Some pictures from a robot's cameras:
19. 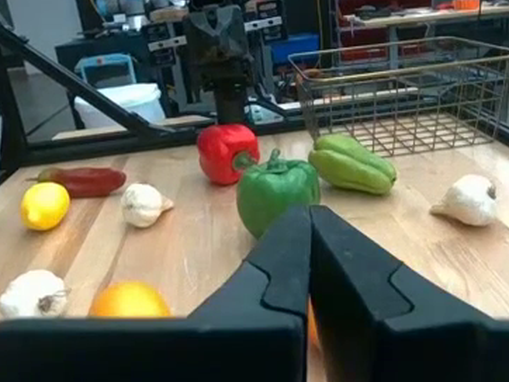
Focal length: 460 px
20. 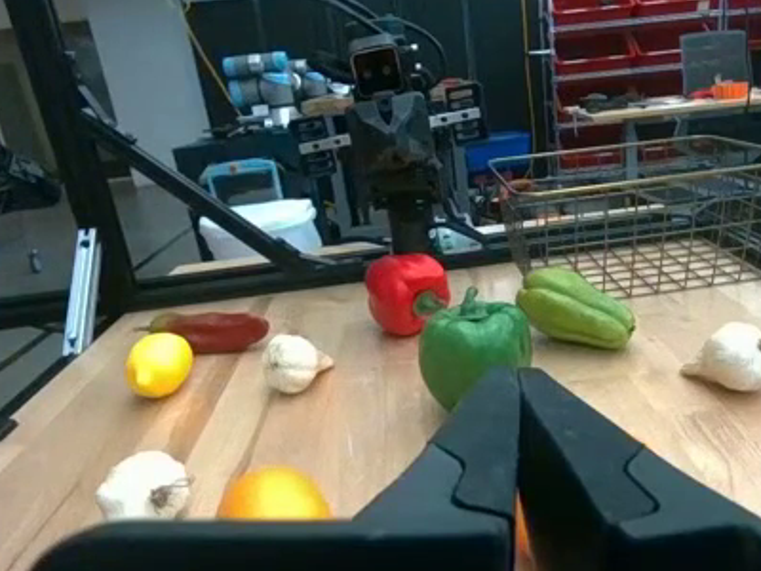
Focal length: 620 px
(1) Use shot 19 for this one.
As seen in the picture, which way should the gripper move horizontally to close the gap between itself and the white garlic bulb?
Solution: Left
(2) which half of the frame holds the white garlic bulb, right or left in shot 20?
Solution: Right
